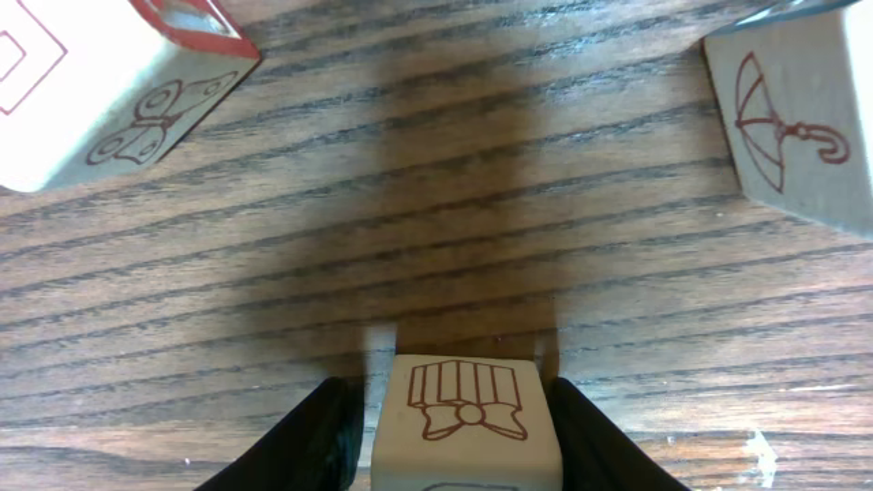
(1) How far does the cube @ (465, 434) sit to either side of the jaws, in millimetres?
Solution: 6 millimeters right
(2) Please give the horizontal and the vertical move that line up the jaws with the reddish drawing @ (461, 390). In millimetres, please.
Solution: 6 millimeters right, 11 millimeters up
